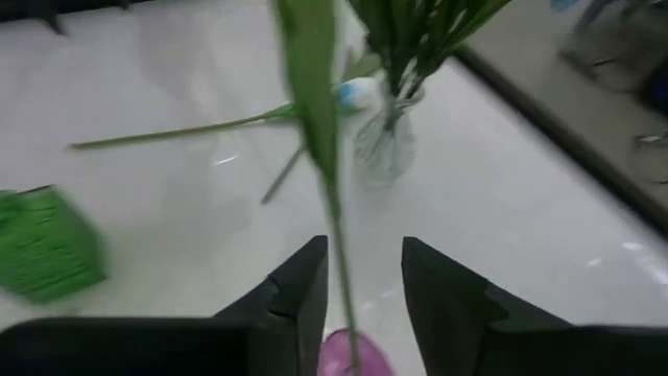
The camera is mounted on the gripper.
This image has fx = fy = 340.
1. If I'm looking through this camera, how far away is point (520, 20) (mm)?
2351 mm
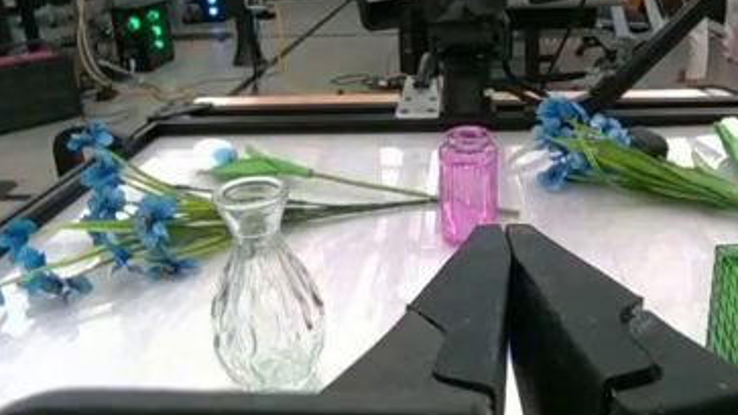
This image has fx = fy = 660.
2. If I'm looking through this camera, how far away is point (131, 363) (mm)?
405 mm
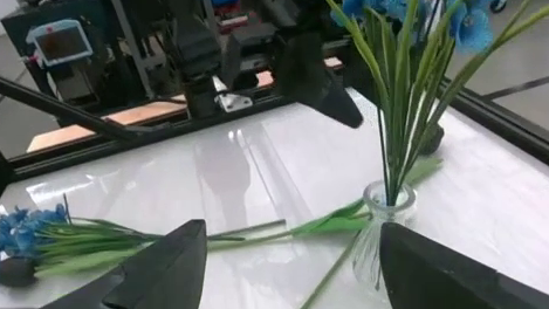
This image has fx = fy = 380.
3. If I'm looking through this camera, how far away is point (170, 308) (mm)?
72 mm
